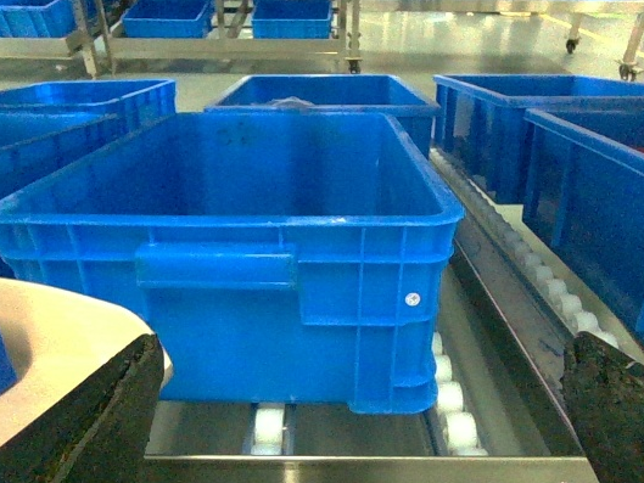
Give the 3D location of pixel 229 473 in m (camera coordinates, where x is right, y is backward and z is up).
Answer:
(-0.060, -0.314, -0.151)

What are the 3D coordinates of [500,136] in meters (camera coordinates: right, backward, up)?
(0.287, -0.789, 0.169)

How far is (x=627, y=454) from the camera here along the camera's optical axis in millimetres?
82

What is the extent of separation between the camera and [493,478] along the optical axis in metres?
0.316

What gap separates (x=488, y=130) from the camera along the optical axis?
0.816 meters

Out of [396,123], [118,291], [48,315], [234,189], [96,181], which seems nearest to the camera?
[48,315]

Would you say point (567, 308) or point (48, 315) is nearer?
point (48, 315)

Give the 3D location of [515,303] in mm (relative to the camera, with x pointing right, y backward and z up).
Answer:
(198, -504, -64)

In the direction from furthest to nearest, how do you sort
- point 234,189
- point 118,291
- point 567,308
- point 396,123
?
point 234,189 → point 396,123 → point 567,308 → point 118,291

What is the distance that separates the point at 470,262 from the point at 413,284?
0.292 m

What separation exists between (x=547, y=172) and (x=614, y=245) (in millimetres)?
184

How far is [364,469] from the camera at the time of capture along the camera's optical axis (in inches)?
12.31

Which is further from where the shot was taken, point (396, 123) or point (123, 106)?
point (123, 106)

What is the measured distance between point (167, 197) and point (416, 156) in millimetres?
354

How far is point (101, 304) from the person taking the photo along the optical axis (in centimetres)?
25.9

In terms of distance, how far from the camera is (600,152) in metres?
0.524

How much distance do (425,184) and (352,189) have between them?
13.71 inches

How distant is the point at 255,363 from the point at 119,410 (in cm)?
28.7

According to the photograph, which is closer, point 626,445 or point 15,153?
point 626,445

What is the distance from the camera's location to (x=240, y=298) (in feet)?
1.090

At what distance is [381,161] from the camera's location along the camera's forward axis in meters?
0.686

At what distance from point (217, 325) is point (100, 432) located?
0.273 metres

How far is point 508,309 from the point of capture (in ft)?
1.616
